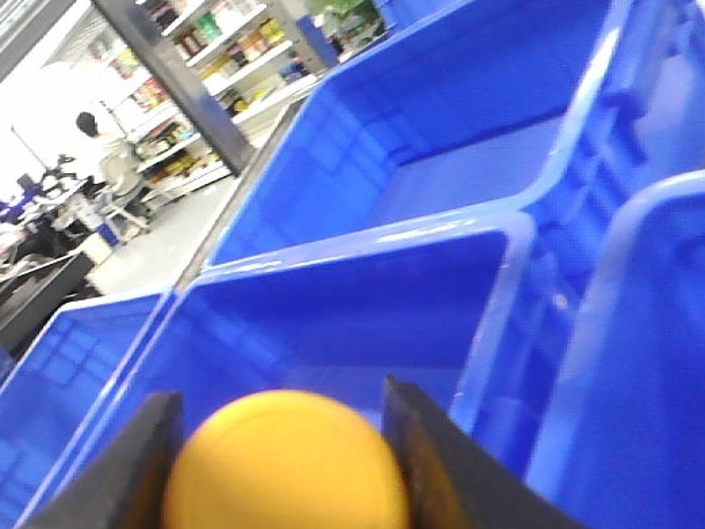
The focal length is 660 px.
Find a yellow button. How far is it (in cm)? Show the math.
Pixel: (284, 503)
Endpoints: (167, 493), (405, 493)
Apparent size = 405 − 167 = 238 px
Real size ≈ 3.4 cm
Distance = focal length × real size ÷ apparent size = 660 × 3.4 ÷ 238 = 9.4 cm
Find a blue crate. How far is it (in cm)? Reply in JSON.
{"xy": [621, 447], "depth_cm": 29.3}
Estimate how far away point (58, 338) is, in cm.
108.2
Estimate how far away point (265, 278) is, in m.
0.602
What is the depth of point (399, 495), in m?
0.097
